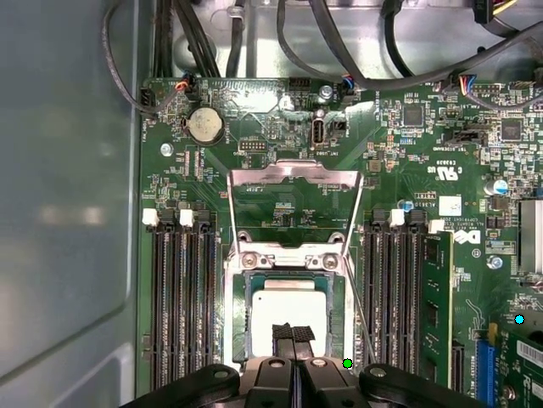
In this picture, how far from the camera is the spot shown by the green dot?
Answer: 0.195 m.
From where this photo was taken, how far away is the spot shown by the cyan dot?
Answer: 0.171 m.
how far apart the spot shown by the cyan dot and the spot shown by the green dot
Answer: 0.093 m.
